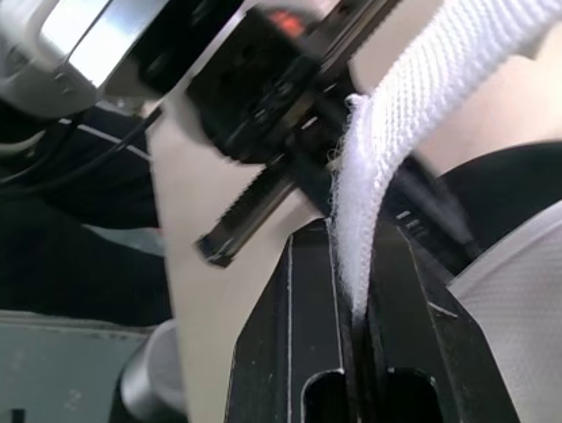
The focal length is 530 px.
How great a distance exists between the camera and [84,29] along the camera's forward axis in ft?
0.35

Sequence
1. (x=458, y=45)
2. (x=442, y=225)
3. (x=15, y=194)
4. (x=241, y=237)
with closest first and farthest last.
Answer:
(x=458, y=45) < (x=442, y=225) < (x=241, y=237) < (x=15, y=194)

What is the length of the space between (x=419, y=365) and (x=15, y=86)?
0.696 ft

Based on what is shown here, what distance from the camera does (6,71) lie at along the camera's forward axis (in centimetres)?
21.3

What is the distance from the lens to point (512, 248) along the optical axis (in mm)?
115

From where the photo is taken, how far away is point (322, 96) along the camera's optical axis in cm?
15.2

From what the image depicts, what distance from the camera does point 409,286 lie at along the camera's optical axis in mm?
69

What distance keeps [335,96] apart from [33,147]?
201mm

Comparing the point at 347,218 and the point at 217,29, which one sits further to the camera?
the point at 217,29

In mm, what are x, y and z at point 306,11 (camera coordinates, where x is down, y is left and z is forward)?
(-61, -8, 159)

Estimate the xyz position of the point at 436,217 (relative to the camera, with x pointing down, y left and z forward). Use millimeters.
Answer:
(1, -37, 123)

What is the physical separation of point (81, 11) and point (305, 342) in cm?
8.2

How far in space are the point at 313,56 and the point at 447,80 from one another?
83 millimetres

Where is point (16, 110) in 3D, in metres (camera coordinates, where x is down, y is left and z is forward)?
(-0.044, 0.115, 0.235)

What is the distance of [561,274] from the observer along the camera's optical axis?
108 mm

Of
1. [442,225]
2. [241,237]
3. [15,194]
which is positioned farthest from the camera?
[15,194]

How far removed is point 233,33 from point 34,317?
2.251 feet

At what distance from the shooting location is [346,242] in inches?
2.87

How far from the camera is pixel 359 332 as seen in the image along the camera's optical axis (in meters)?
0.07

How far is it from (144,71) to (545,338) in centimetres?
11.1

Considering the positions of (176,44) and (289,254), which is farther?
(176,44)

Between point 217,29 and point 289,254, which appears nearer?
point 289,254

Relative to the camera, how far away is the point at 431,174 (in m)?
0.13
